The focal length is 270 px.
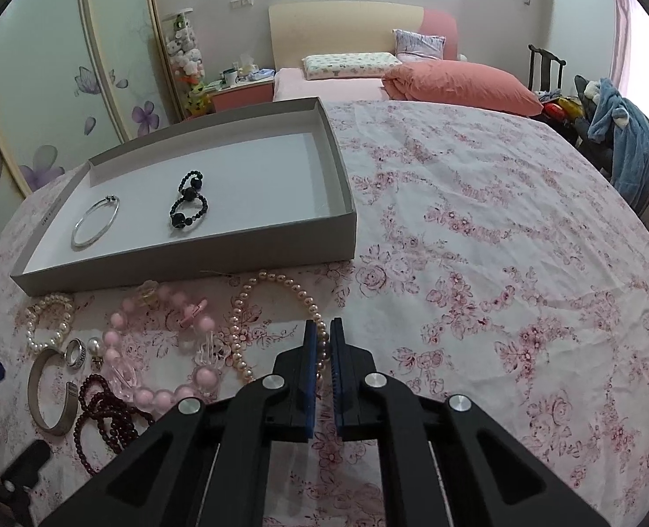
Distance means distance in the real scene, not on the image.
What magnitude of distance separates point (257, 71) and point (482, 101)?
1.58 m

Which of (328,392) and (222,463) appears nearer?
(222,463)

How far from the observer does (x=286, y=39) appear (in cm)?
147.7

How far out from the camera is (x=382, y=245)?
6.39 inches

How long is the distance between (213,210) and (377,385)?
175mm

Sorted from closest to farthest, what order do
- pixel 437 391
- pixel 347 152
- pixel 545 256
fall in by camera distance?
1. pixel 437 391
2. pixel 545 256
3. pixel 347 152

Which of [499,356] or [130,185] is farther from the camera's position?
[130,185]

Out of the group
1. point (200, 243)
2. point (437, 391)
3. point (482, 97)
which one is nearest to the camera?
point (437, 391)

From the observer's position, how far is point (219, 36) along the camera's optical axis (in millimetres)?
1407

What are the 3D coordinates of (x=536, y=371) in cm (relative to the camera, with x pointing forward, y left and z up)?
(10.3, -11.2, -5.7)

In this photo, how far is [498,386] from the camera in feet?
0.34

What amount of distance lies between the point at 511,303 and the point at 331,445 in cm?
12.3

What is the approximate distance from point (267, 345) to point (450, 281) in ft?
0.34

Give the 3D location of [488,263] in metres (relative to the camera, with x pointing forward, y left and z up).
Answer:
(0.149, -0.102, -0.001)

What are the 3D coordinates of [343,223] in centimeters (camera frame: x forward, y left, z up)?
(13.3, -0.9, 1.9)

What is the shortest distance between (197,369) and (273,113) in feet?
0.87

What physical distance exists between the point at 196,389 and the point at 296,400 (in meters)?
0.07

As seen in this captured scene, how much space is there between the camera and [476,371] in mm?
109

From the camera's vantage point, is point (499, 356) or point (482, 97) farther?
point (482, 97)

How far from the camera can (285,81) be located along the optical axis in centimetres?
143.9

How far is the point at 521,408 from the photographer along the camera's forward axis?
9.3 centimetres

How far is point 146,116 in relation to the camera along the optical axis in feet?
4.44

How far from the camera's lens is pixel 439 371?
113mm
